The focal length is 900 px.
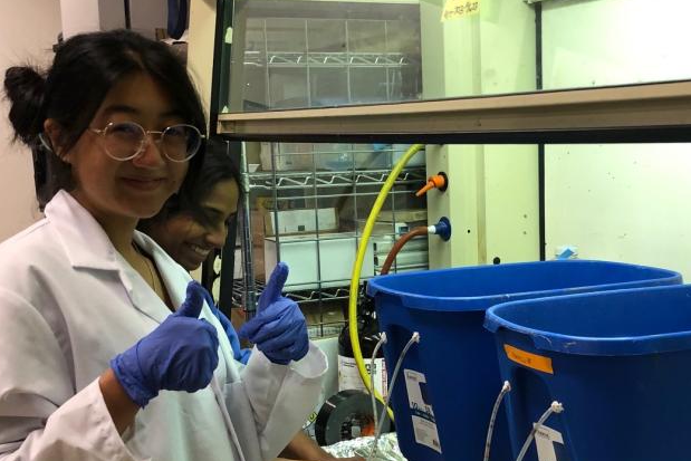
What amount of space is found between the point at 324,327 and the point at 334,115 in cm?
98

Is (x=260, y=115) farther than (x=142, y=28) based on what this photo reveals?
No

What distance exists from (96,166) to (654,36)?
1.02 meters

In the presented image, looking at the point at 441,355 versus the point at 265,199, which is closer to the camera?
the point at 441,355

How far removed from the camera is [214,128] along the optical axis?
1873mm

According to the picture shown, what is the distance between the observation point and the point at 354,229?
92.5 inches

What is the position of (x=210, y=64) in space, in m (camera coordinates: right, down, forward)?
(-0.27, -0.34, 1.89)

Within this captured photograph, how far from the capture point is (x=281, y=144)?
2.22 metres

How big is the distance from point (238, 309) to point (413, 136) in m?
1.04

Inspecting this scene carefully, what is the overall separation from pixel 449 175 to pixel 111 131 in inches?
45.3

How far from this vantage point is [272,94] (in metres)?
1.98

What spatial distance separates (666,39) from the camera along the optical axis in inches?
62.9

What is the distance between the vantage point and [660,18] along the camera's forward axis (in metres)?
1.61

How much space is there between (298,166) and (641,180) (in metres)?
0.86

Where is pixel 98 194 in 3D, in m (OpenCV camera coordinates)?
(-0.31, -0.04, 1.19)

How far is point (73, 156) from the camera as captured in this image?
120 cm

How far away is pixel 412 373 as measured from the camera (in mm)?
1489

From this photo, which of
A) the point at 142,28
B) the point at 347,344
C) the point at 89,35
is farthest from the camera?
the point at 142,28

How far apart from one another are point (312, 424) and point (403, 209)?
0.63 meters

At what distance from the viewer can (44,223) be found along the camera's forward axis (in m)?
1.21

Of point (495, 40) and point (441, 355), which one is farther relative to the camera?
point (495, 40)

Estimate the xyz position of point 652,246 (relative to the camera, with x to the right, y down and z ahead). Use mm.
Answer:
(631, 31, 1794)

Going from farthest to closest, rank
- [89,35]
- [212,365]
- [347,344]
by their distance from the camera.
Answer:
1. [347,344]
2. [89,35]
3. [212,365]
